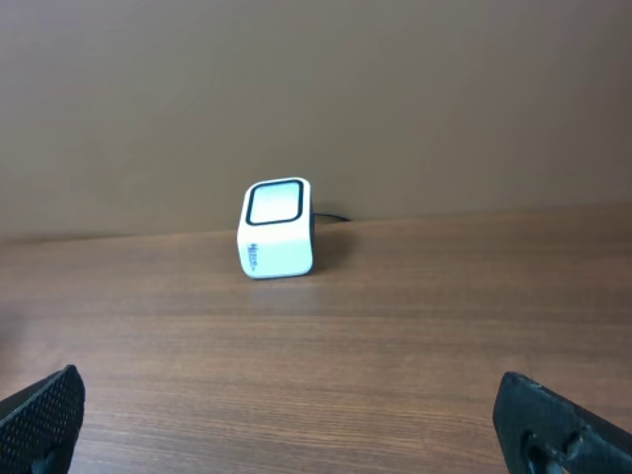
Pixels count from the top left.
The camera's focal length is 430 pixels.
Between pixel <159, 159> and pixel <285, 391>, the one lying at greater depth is pixel <159, 159>.
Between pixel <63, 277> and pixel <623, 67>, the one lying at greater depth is pixel <63, 277>.
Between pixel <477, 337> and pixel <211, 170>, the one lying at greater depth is pixel <211, 170>.
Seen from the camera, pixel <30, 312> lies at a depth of 0.536 meters.
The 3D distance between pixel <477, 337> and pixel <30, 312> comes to 0.538 meters.
